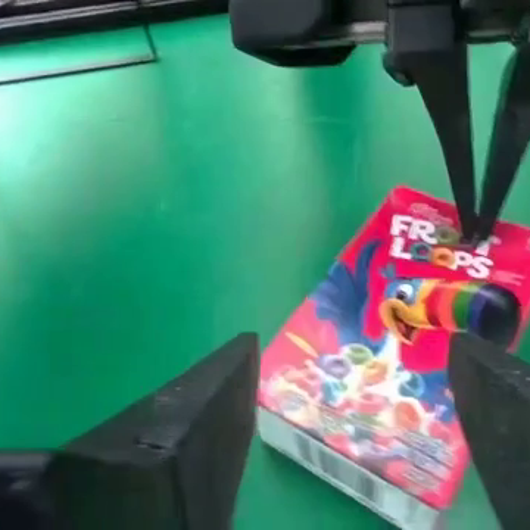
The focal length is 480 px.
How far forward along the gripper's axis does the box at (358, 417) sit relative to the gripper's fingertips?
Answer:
Approximately 0.9 in.
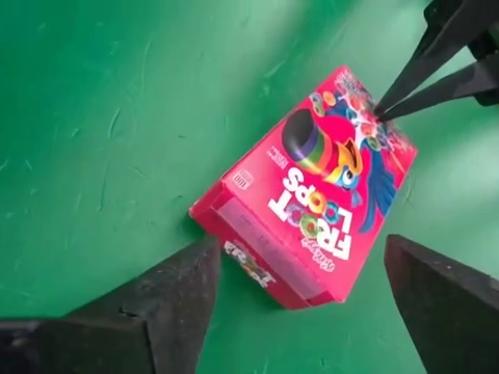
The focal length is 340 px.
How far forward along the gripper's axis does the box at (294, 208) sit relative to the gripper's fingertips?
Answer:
Approximately 1.1 in.
